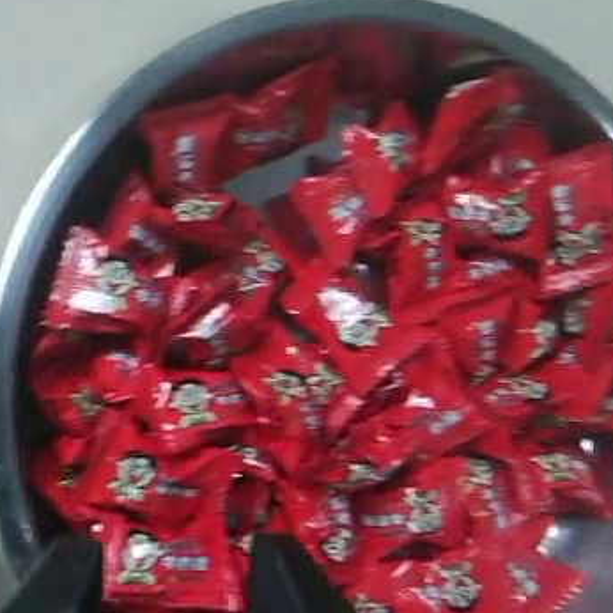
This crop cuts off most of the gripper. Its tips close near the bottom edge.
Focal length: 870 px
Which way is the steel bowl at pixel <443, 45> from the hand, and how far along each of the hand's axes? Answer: right: 8.4 cm, then up: 6.9 cm, then forward: 18.8 cm
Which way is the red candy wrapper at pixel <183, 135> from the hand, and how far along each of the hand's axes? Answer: right: 0.2 cm, then up: 4.4 cm, then forward: 16.6 cm
